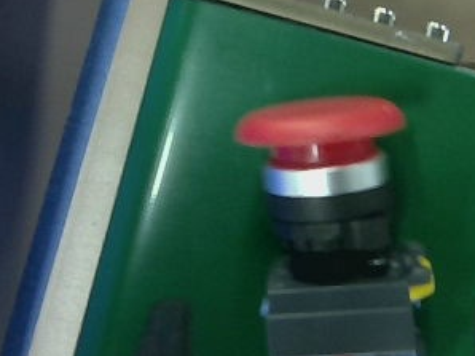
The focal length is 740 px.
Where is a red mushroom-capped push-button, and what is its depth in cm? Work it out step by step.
Location: (316, 133)
Edges: (238, 140), (403, 126)
Size in pixels = √((403 - 238)² + (140 - 126)²) = 166 px
True size ≈ 4.2 cm
Distance from the camera = focal length · true size / size in pixels = 740 · 4.2 / 166 = 18.7 cm
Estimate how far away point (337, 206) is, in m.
0.176
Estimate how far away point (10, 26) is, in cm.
26.8
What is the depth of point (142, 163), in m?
0.201
